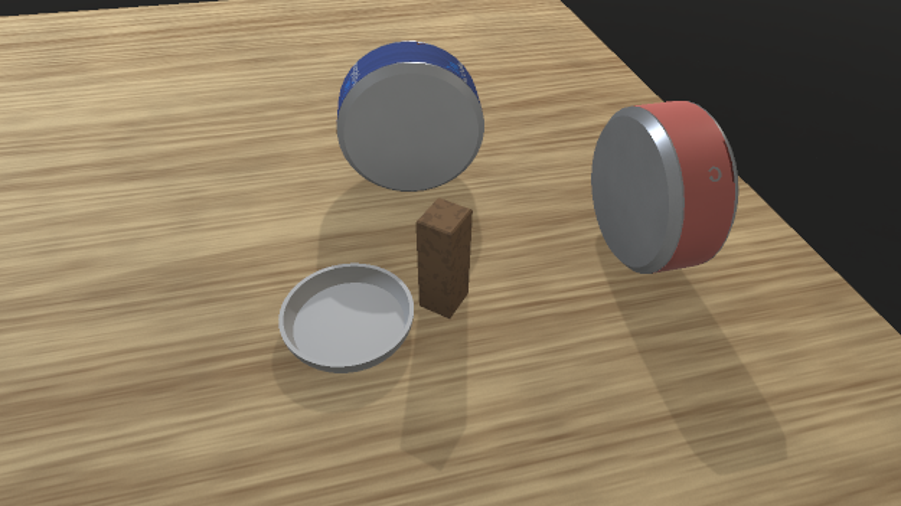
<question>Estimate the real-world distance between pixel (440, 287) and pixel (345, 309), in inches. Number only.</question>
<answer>2.0</answer>
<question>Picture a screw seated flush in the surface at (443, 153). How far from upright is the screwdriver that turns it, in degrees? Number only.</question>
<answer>90</answer>
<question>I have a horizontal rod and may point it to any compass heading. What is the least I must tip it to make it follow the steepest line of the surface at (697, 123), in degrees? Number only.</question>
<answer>9</answer>
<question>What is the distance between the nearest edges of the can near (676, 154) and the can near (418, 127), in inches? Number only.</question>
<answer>2.5</answer>
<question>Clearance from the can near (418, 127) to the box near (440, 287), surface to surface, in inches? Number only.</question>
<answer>2.9</answer>
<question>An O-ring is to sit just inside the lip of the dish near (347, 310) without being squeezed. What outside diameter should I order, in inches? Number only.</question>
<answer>2.4</answer>
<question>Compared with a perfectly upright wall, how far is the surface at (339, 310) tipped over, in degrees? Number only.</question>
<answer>90</answer>
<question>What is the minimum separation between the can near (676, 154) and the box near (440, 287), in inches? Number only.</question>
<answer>3.3</answer>
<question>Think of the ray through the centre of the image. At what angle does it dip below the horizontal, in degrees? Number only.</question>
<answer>44</answer>
